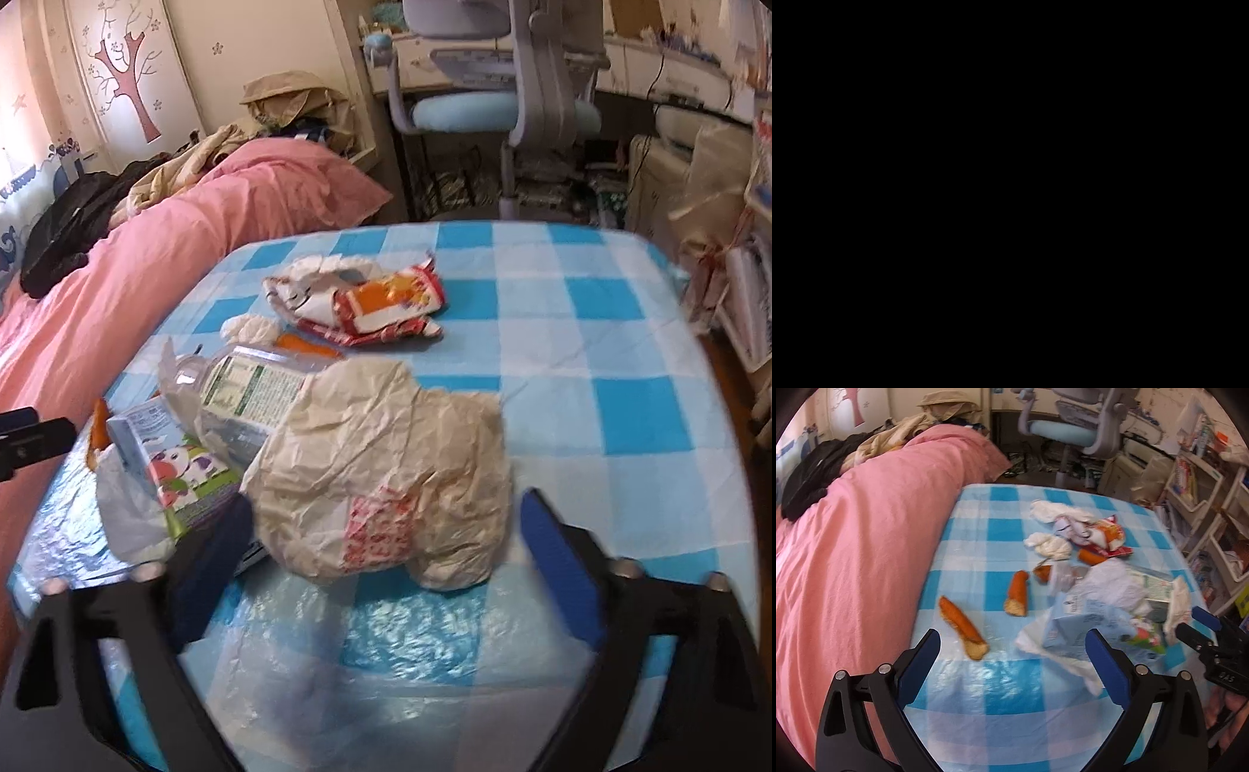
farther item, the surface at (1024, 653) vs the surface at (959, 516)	The surface at (959, 516)
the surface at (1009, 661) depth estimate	0.16 m
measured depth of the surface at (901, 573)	0.18 m
